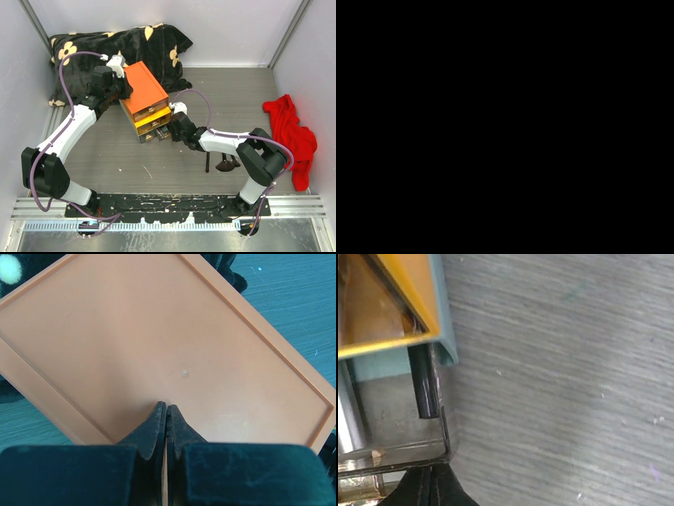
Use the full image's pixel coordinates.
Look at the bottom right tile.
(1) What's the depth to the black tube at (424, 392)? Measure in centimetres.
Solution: 14.3 centimetres.
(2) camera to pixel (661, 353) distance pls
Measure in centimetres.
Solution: 18.9 centimetres.
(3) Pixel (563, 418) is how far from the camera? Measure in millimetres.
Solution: 184 millimetres.
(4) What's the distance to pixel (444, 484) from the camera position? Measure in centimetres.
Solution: 10.9 centimetres.
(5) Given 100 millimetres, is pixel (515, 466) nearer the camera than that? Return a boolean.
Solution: False
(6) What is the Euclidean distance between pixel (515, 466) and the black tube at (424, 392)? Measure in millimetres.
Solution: 62 millimetres.
